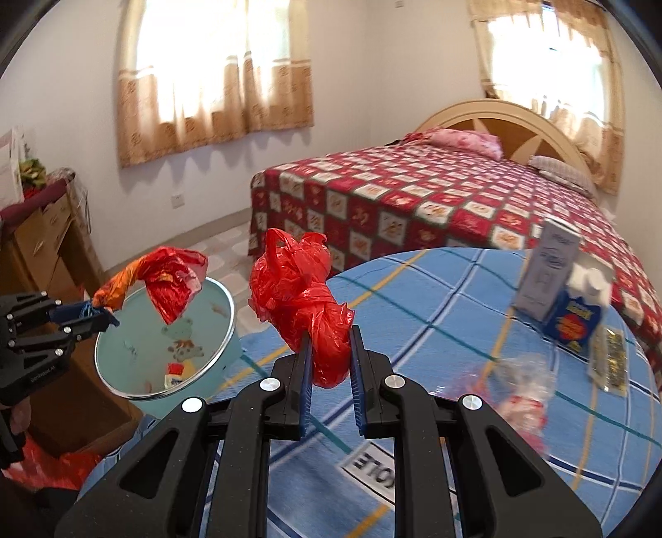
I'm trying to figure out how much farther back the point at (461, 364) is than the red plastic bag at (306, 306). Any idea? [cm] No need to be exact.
9 centimeters
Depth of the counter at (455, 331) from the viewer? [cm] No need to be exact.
25 centimeters
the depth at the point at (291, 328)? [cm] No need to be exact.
12 centimeters
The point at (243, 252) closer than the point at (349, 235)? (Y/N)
N
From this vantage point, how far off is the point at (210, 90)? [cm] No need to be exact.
121 centimeters
